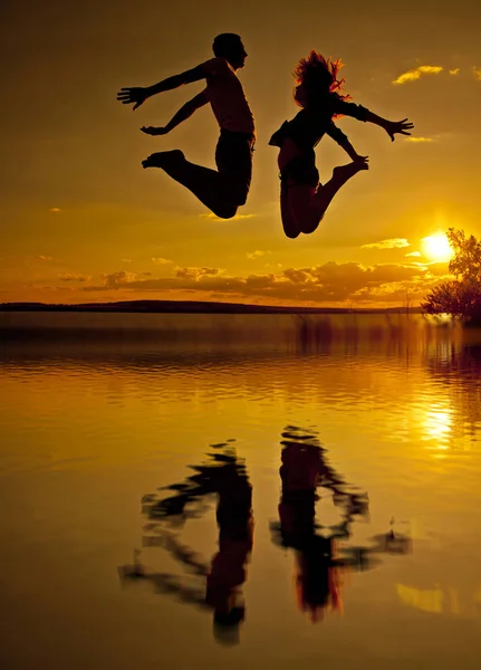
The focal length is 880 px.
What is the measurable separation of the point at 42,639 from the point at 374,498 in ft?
17.5

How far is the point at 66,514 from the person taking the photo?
9.83 metres

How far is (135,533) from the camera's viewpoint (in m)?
8.87

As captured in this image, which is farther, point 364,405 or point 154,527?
point 364,405

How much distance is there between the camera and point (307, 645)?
5.88 meters

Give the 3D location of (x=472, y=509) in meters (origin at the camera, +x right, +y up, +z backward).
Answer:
(2.58, -1.94, -9.83)

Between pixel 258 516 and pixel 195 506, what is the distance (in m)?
0.92

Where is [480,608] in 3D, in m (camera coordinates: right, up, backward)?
(1.79, -2.03, -6.58)

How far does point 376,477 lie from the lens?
1187cm

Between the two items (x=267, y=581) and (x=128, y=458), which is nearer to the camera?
(x=267, y=581)

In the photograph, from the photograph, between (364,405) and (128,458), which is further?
(364,405)

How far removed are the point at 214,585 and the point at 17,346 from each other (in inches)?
2035

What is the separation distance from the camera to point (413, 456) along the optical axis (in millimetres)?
13594

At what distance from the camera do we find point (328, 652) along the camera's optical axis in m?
5.80

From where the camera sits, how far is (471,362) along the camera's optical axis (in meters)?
38.1

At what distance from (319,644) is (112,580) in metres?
2.11

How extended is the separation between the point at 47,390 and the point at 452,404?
11.0 m

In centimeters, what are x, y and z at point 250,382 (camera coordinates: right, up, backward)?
(31, -145, -2705)

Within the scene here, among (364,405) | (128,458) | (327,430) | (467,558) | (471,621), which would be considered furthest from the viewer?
(364,405)

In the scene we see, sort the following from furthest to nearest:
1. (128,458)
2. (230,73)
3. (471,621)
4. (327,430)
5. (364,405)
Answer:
(364,405), (327,430), (128,458), (230,73), (471,621)

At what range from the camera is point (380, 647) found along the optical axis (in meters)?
5.90

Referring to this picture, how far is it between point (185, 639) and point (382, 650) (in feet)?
4.32

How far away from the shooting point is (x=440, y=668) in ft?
18.2
